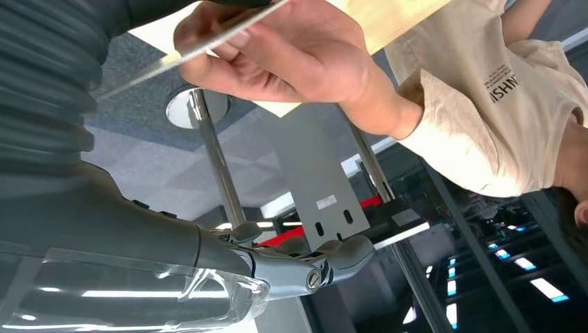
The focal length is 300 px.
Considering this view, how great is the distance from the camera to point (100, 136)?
152.4 centimetres

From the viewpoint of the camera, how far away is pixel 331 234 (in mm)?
910

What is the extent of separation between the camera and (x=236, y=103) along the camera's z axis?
5.494 ft

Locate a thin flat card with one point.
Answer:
(194,50)
